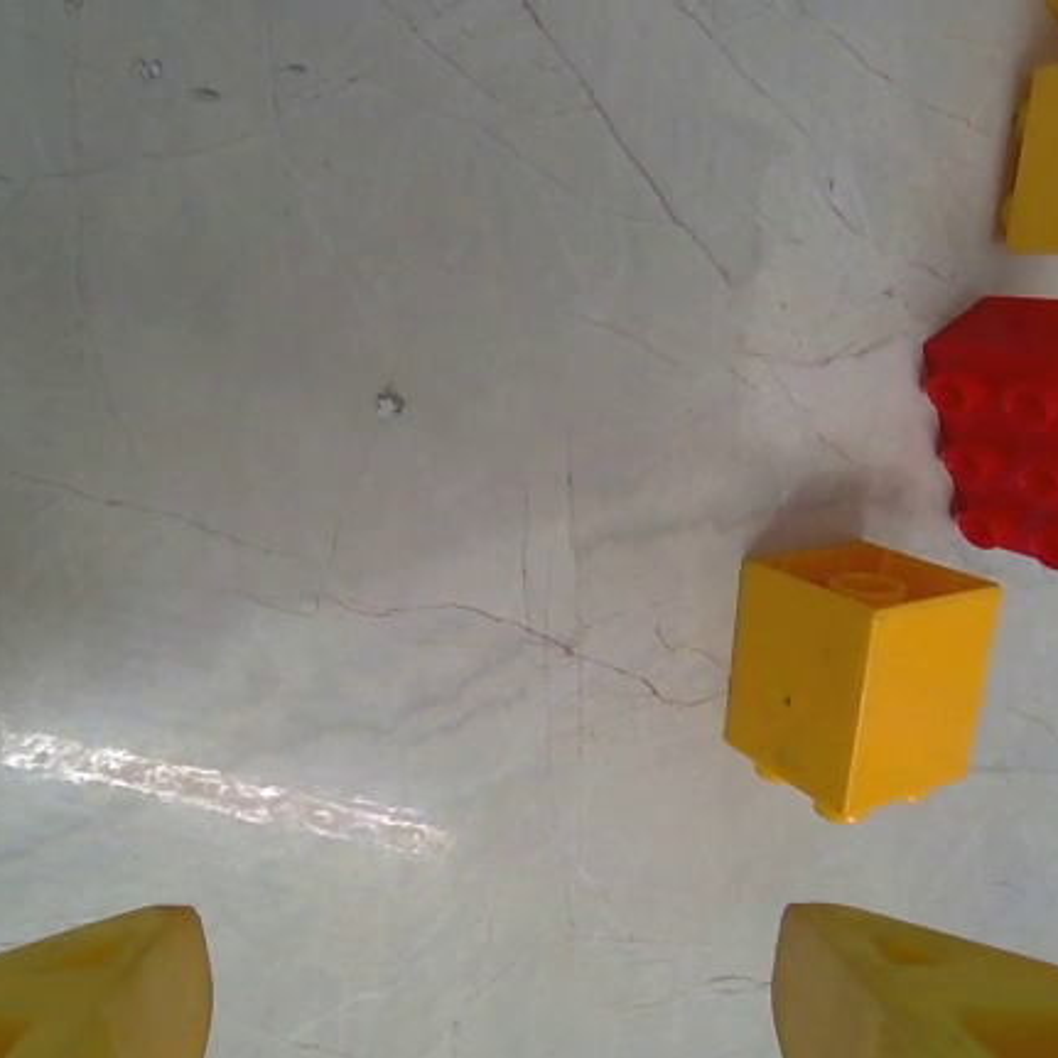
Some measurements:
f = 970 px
required jaw opening for the yellow lego at (865,639): 4 cm
depth reading for the red lego at (1039,381): 17 cm
